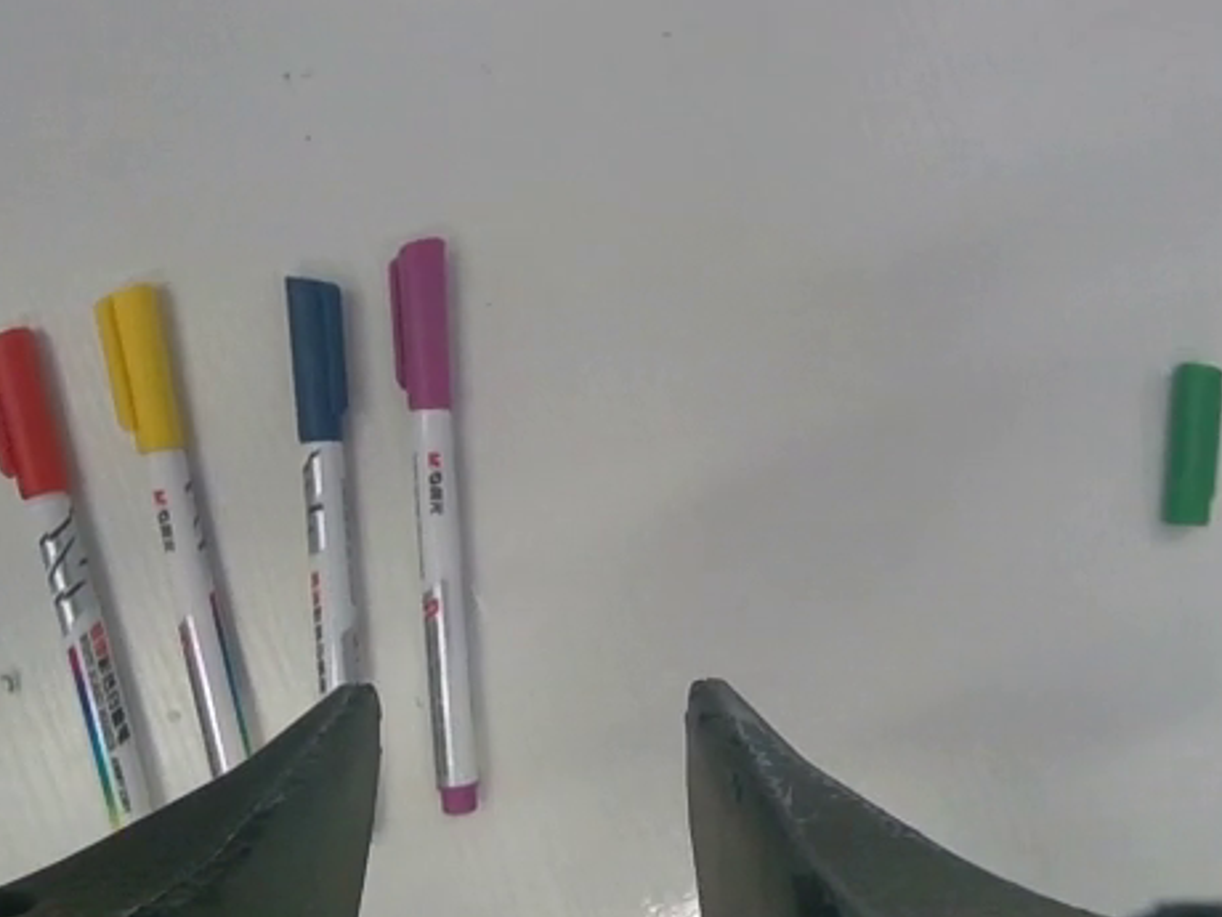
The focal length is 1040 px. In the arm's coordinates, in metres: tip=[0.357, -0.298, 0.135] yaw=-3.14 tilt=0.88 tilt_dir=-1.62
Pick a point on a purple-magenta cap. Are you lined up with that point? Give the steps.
Purple-magenta cap: at (421, 267)
Going straight down, the gripper lands at: (525, 649)
Error right in the picture: about -0.026 m
Error up in the picture: about 0.093 m
Picture right, in the arm's axes = (cos(yaw), sin(yaw)) = (cos(-3.14), sin(-3.14)) = (-1.000, -0.002)
Picture up, in the arm's axes = (-sin(yaw), cos(yaw)) = (0.002, -1.000)
Move = error right * picture right + error up * picture up = -0.026 * (-1.000, -0.002) + 0.093 * (0.002, -1.000) = (0.026, -0.093) m
Goal = tip + move = (0.357, -0.298) + (0.026, -0.093) = (0.383, -0.391) m
Length of the move = sqrt(0.026^2 + (-0.093)^2) = 0.097 m
Lined up (within 0.02 m)? 0.097 >= 0.02, so no
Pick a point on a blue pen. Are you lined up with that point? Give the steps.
Blue pen: at (314, 301)
Going straight down, the gripper lands at: (525, 649)
Error right in the picture: about -0.051 m
Error up in the picture: about 0.084 m
Picture right, in the arm's axes = (cos(yaw), sin(yaw)) = (cos(-3.14), sin(-3.14)) = (-1.000, -0.002)
Picture up, in the arm's axes = (-sin(yaw), cos(yaw)) = (0.002, -1.000)
Move = error right * picture right + error up * picture up = -0.051 * (-1.000, -0.002) + 0.084 * (0.002, -1.000) = (0.051, -0.084) m
Goal = tip + move = (0.357, -0.298) + (0.051, -0.084) = (0.408, -0.382) m
Length of the move = sqrt(0.051^2 + (-0.084)^2) = 0.098 m
Lined up (within 0.02 m)? 0.098 >= 0.02, so no
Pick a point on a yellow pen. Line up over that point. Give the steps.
Yellow pen: at (131, 314)
Going straight down, the gripper lands at: (525, 649)
Error right in the picture: about -0.095 m
Error up in the picture: about 0.080 m
Picture right, in the arm's axes = (cos(yaw), sin(yaw)) = (cos(-3.14), sin(-3.14)) = (-1.000, -0.002)
Picture up, in the arm's axes = (-sin(yaw), cos(yaw)) = (0.002, -1.000)
Move = error right * picture right + error up * picture up = -0.095 * (-1.000, -0.002) + 0.080 * (0.002, -1.000) = (0.095, -0.080) m
Goal = tip + move = (0.357, -0.298) + (0.095, -0.080) = (0.452, -0.378) m
Length of the move = sqrt(0.095^2 + (-0.080)^2) = 0.124 m
Lined up before moving (within 0.02 m)? 0.124 >= 0.02, so no
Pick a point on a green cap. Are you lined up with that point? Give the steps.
Green cap: at (1199, 386)
Going straight down, the gripper lands at: (525, 649)
Error right in the picture: about 0.174 m
Error up in the picture: about 0.068 m
Picture right, in the arm's axes = (cos(yaw), sin(yaw)) = (cos(-3.14), sin(-3.14)) = (-1.000, -0.002)
Picture up, in the arm's axes = (-sin(yaw), cos(yaw)) = (0.002, -1.000)
Move = error right * picture right + error up * picture up = 0.174 * (-1.000, -0.002) + 0.068 * (0.002, -1.000) = (-0.174, -0.068) m
Goal = tip + move = (0.357, -0.298) + (-0.174, -0.068) = (0.183, -0.366) m
Length of the move = sqrt((-0.174)^2 + (-0.068)^2) = 0.187 m
Lined up (within 0.02 m)? 0.187 >= 0.02, so no
